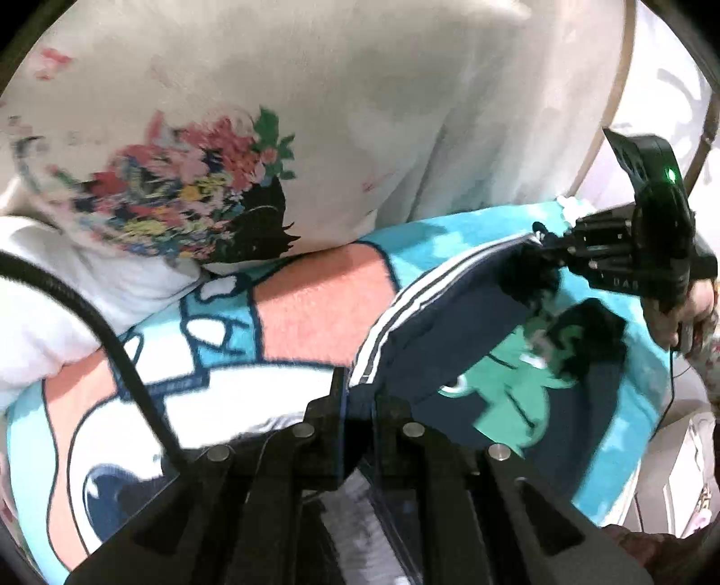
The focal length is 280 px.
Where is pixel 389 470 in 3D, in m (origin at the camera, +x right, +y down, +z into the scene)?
(0.009, 0.048, 0.068)

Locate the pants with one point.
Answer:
(454,315)

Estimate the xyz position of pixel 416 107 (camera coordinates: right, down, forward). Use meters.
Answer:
(0.037, -0.123, 0.140)

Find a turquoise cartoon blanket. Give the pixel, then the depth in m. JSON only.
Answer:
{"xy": [315, 310], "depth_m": 0.223}

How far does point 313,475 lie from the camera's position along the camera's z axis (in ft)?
0.218

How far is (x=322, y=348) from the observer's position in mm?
205

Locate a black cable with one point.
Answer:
(103, 332)

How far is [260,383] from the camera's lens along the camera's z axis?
18.6 centimetres

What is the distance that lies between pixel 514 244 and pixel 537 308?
0.279 ft

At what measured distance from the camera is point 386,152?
0.169m

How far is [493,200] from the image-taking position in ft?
1.193

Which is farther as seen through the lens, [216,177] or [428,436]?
[216,177]

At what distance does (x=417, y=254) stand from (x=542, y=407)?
0.187 meters

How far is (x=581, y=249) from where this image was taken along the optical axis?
0.166 metres

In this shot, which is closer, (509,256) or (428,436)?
(428,436)

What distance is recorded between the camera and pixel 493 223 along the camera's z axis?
324 millimetres

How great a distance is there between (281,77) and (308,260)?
17.7 centimetres

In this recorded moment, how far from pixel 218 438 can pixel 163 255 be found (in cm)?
13.7

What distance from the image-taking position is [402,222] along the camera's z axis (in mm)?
328

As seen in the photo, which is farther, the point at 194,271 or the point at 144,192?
the point at 194,271
